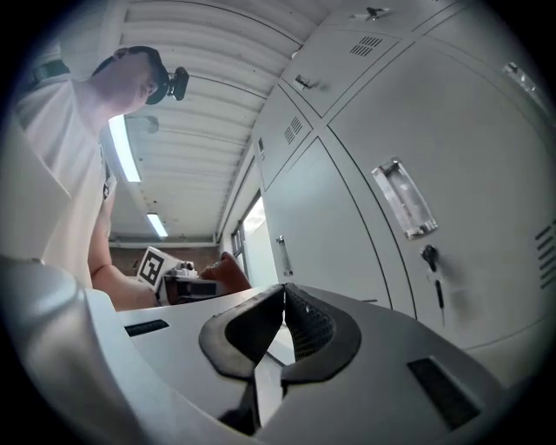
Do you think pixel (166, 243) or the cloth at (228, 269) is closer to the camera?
The cloth at (228, 269), by the look of it.
